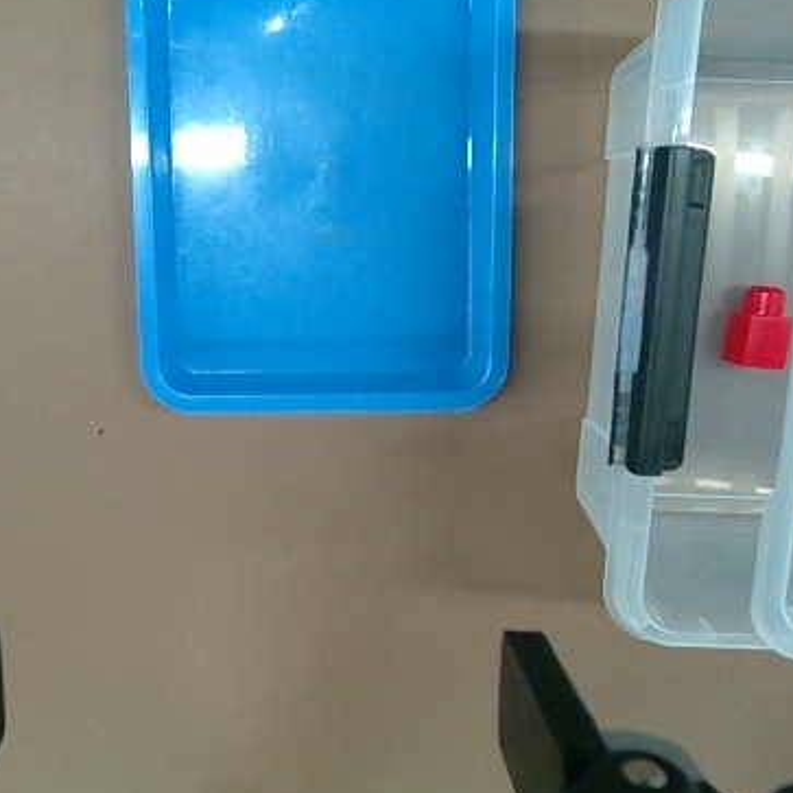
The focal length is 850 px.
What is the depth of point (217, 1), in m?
0.594
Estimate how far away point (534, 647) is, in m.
0.140
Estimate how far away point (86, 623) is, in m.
0.674
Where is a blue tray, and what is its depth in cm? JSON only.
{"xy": [324, 68], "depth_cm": 60.0}
